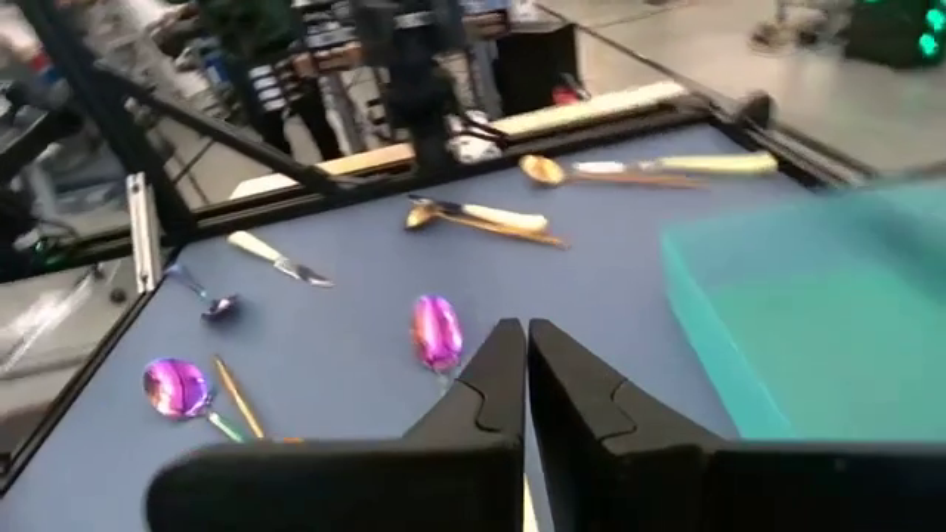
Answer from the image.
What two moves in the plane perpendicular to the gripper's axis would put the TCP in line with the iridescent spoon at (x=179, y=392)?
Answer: 9.8in left and 7.0in down
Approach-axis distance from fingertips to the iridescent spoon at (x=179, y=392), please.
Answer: approx. 9.1in
